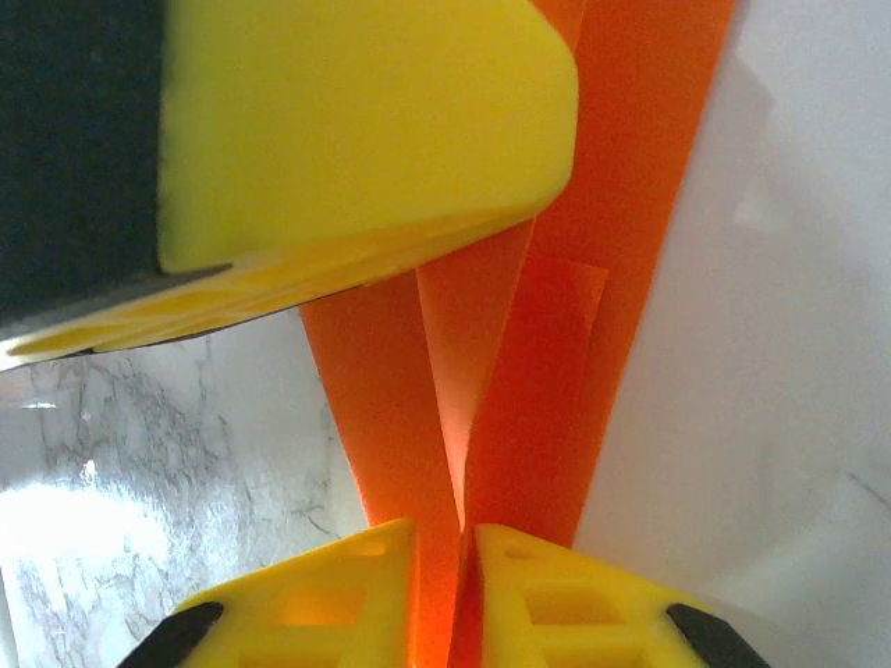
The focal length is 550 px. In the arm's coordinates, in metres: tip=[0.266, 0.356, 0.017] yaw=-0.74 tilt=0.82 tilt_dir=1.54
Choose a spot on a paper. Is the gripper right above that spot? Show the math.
Paper: at (613, 209)
Where the gripper would land: (466, 544)
Offset right in the image ≈ 0.031 m
Offset up in the image ≈ 0.055 m
Image right, in the arm's axes = (cos(yaw), sin(yaw)) = (cos(-0.74), sin(-0.74)) = (0.738, -0.674)
Image up, in the arm's axes = (-sin(yaw), cos(yaw)) = (0.674, 0.738)
Move = offset right × image right + offset up × image up = 0.031 × (0.738, -0.674) + 0.055 × (0.674, 0.738) = (0.060, 0.020) m
Target = tip + move = (0.266, 0.356) + (0.060, 0.020) = (0.326, 0.376) m
Distance to move = √(0.060² + 0.020²) = 0.063 m
Lined up (within 0.02 m)? 0.063 ≥ 0.02, so no
